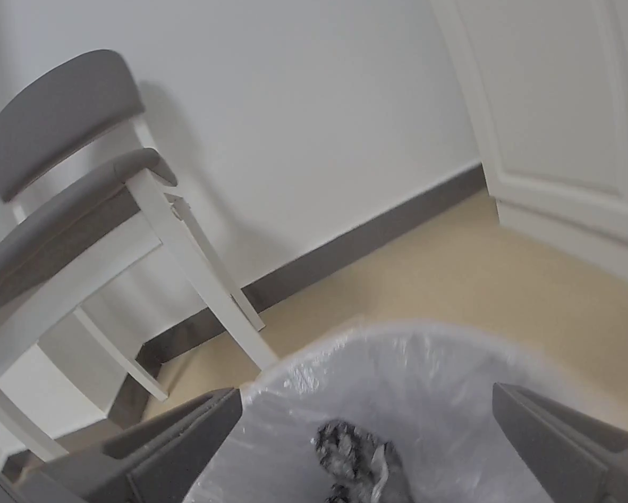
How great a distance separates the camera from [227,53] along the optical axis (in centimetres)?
57.7

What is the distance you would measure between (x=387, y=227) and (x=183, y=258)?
0.620m

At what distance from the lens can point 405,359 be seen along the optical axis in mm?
166

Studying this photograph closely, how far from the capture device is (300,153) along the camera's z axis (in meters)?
0.689

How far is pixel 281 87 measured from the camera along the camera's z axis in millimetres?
625

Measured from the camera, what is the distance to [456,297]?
48.5 centimetres

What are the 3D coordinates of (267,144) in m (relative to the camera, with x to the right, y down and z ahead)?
(-0.121, -0.265, 0.670)

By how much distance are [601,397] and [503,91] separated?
0.507 metres

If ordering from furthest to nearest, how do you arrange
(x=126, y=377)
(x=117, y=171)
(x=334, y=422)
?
(x=126, y=377)
(x=117, y=171)
(x=334, y=422)

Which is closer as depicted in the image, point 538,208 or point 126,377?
point 538,208

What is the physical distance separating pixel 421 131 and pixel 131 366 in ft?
3.219

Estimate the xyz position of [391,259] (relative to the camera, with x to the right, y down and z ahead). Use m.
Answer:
(0.207, 0.022, 0.720)

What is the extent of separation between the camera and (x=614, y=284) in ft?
0.952

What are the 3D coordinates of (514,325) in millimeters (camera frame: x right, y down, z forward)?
(318, 120, 362)

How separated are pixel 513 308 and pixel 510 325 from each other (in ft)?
0.123

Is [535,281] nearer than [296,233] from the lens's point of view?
Yes

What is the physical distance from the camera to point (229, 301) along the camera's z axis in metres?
0.305

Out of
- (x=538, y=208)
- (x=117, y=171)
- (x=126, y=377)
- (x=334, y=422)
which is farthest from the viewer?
(x=126, y=377)

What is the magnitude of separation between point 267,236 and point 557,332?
67.9cm

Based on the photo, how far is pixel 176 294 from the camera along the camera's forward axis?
2.479 feet

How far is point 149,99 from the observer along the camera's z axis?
0.588 metres

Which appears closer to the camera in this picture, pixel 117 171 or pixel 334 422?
pixel 334 422

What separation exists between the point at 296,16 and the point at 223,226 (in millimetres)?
566
